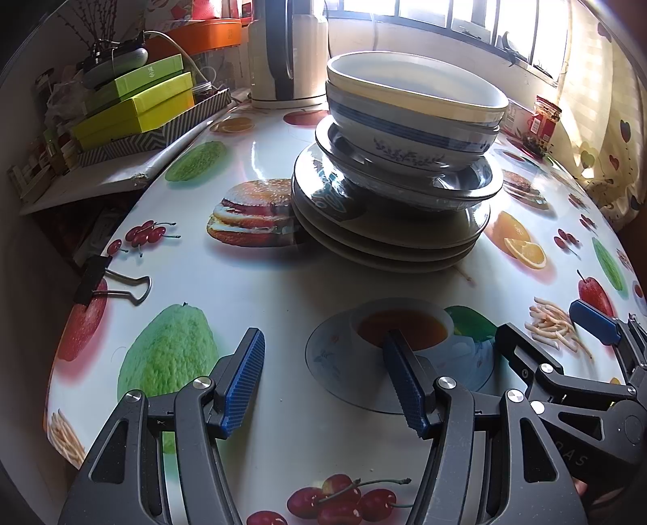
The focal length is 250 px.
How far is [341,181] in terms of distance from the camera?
0.511ft

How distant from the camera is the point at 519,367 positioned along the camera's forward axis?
0.296 feet

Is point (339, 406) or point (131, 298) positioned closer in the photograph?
point (339, 406)

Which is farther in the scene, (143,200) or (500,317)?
(143,200)

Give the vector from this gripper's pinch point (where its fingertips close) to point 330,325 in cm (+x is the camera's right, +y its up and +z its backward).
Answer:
(0.5, 0.5, -0.1)

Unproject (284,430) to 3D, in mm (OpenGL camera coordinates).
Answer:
(-17, -75, -99)

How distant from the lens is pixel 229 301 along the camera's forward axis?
0.460 ft

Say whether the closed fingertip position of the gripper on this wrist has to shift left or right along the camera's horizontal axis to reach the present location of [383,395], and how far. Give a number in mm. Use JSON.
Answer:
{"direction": "right", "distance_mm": 31}

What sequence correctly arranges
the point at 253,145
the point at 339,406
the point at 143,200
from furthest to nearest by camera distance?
the point at 253,145 → the point at 143,200 → the point at 339,406

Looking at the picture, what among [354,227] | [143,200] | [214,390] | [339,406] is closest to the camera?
[214,390]

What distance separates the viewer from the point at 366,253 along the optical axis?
142mm

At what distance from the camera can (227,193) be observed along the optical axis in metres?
0.20

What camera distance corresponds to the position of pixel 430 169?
11.4 centimetres

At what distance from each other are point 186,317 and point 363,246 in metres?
0.11

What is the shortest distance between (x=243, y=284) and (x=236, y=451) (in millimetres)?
96

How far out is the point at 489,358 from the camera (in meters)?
0.12

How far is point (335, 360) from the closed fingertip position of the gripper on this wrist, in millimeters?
16

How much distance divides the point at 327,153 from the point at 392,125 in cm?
4.2

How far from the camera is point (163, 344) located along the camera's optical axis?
121 mm

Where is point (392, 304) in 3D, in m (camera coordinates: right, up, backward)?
(0.041, -0.019, -0.139)

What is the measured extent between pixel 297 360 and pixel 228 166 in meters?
0.21

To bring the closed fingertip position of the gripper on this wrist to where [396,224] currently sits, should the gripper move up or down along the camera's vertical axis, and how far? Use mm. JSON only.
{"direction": "up", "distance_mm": 61}

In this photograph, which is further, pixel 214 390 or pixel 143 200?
pixel 143 200

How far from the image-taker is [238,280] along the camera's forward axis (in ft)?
0.49

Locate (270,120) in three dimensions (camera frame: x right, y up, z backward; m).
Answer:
(-0.076, 0.223, -0.312)

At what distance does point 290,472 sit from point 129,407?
0.07m
